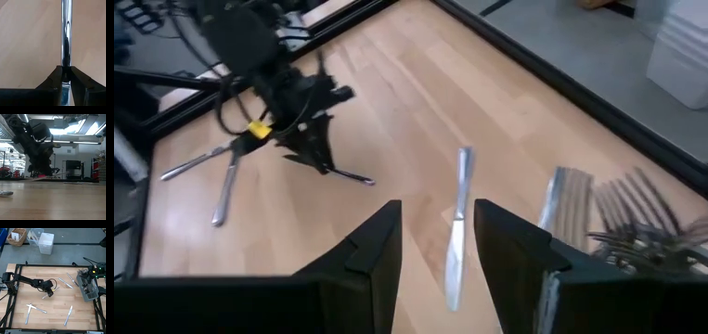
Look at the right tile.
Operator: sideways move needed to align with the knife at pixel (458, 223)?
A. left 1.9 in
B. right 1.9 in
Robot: B
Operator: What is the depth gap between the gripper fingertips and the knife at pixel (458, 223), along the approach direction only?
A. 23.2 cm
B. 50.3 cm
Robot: A
